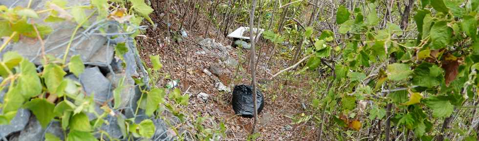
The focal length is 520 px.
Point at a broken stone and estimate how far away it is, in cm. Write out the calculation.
Pixel: (125, 88)
Edge pixels: (116, 73), (129, 101)
Size in pixels = sqrt((129 - 116)**2 + (101 - 73)**2) = 31 px
True size ~ 16.4 cm
Depth = focal length * true size / size in pixels = 520 * 16.4 / 31 = 275.1 cm
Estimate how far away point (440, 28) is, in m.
3.089
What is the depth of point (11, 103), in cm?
243.5
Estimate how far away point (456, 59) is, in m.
3.272
